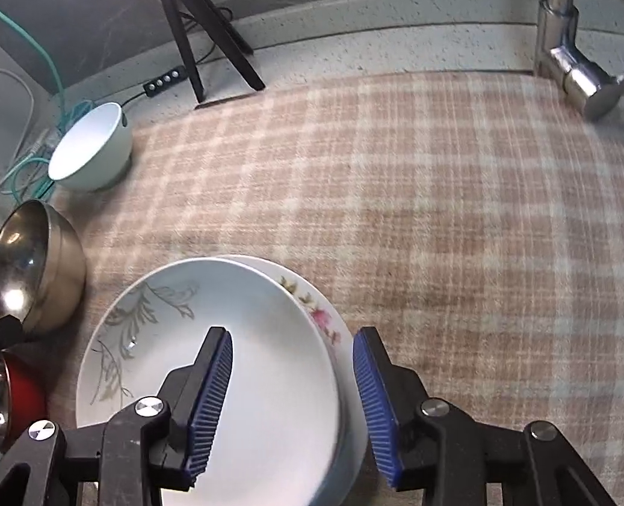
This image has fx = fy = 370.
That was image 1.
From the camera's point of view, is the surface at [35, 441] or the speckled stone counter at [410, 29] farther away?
Seen from the camera, of the speckled stone counter at [410, 29] and the surface at [35, 441] the further one is the speckled stone counter at [410, 29].
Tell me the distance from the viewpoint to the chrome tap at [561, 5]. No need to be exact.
From the lens, the chrome tap at [561, 5] is about 19 cm away.
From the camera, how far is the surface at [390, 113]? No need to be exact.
From the lens, the surface at [390, 113] is about 29 cm away.
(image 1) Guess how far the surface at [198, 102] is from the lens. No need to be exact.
Measured from the camera, the surface at [198, 102] is 43 cm away.
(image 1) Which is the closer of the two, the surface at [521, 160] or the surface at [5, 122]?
In the depth comparison of the surface at [521, 160] and the surface at [5, 122], the closer one is the surface at [521, 160].
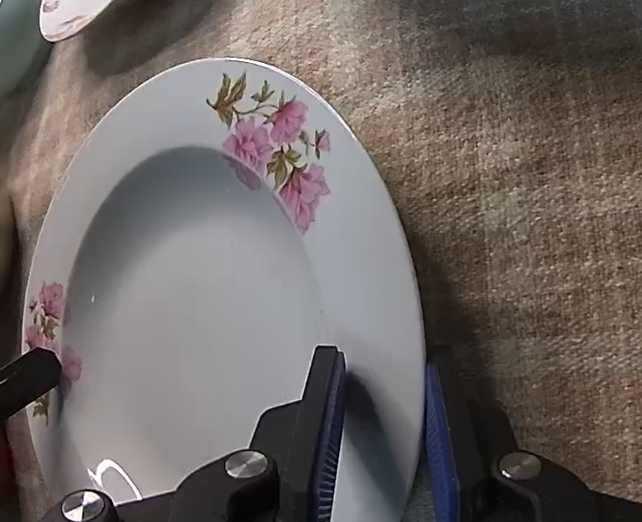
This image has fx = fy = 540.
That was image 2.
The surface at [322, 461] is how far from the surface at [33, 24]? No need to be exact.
The distance separating the surface at [33, 24] and the surface at [322, 461] is roughly 36 cm.
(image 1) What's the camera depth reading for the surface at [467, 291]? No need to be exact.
Along the camera's viewing axis, the surface at [467, 291] is 22 cm out.
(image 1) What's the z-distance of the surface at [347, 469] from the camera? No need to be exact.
The range from the camera to the surface at [347, 469] is 17 cm.
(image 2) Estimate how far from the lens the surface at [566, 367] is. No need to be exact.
The surface at [566, 367] is at a depth of 12 cm.
